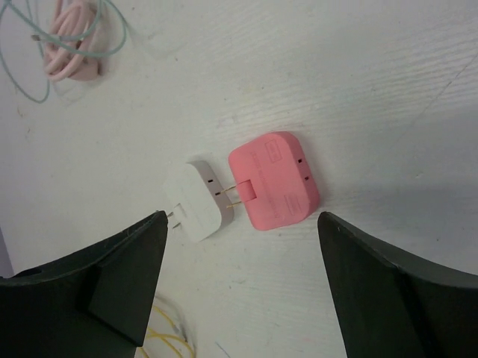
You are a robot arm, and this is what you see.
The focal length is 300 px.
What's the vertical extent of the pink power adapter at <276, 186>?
About 17 mm.
